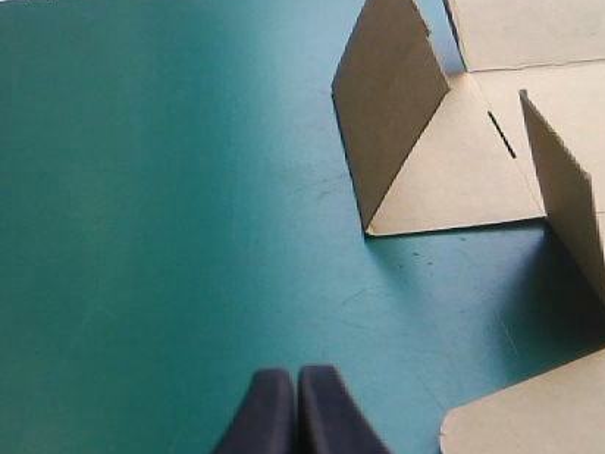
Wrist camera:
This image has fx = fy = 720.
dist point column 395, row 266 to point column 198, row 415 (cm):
13.8
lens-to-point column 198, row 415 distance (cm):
33.1
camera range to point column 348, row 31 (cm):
64.3
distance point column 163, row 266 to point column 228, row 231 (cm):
4.6
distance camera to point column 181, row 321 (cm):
37.7
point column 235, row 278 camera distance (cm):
40.0
